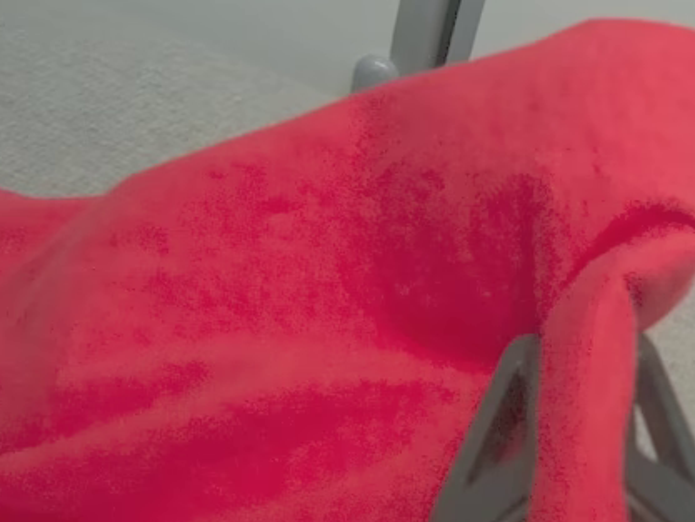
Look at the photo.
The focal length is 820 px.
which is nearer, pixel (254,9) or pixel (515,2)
pixel (515,2)
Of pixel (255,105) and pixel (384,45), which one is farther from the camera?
pixel (384,45)
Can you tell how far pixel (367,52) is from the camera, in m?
0.697
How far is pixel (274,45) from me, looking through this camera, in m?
0.728
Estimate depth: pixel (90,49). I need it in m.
0.369
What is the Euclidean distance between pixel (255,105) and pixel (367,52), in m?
0.359
